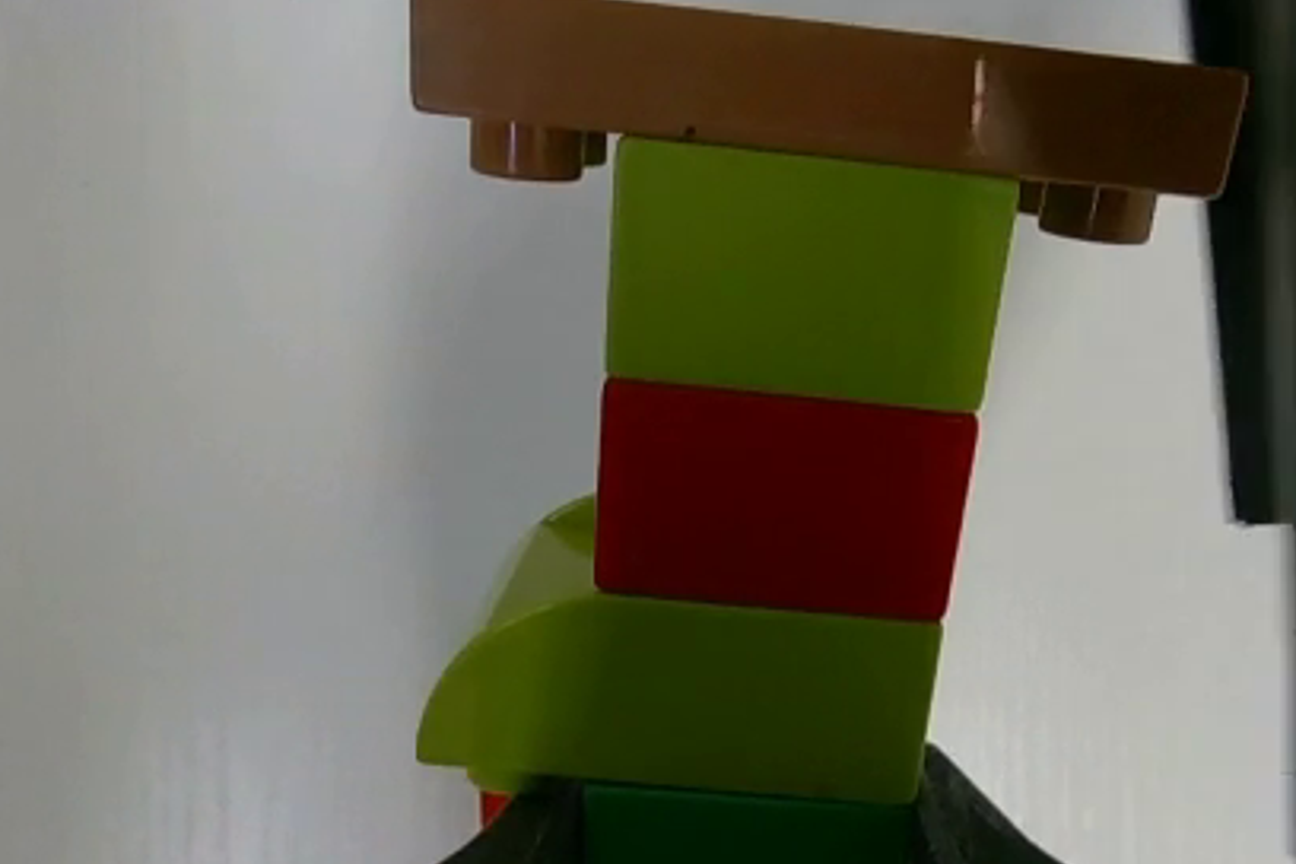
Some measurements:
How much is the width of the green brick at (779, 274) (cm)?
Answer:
approximately 1.8cm
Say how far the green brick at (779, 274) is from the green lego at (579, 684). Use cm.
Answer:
approximately 4.0cm
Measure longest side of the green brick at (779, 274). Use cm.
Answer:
approximately 3.1cm
